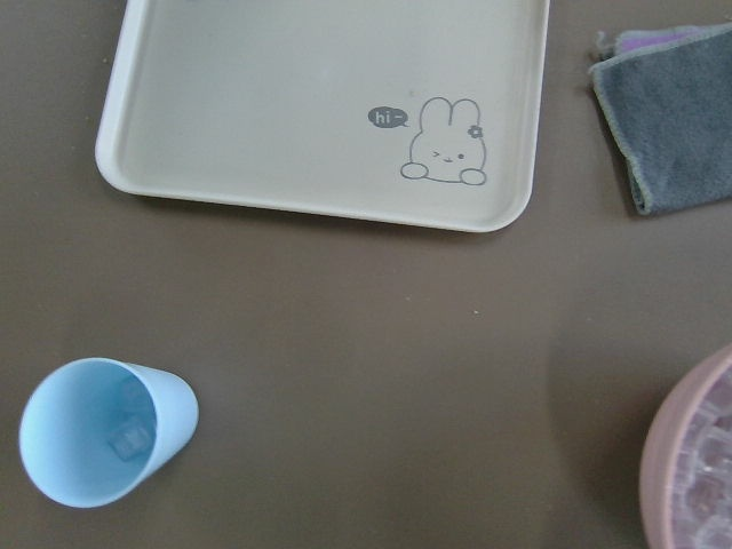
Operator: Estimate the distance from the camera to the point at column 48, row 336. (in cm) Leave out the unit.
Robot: 36.8
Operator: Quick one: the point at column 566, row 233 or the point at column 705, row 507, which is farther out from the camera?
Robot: point at column 566, row 233
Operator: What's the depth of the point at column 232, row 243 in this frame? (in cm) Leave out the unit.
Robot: 37.2
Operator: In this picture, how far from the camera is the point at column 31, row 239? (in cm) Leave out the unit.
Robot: 37.9
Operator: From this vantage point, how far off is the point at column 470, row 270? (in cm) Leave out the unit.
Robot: 36.1
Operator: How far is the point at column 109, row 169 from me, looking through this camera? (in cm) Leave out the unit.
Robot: 37.7
